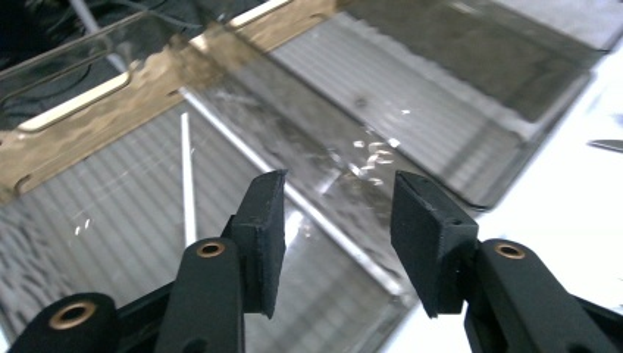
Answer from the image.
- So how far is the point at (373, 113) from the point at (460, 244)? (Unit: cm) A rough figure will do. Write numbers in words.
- Twenty-three centimetres
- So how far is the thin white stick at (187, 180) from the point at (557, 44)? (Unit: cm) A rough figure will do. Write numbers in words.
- Thirty centimetres
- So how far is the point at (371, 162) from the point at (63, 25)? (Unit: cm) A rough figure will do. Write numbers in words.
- One hundred sixty-six centimetres
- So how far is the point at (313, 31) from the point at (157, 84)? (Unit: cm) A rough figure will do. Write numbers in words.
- Seventeen centimetres
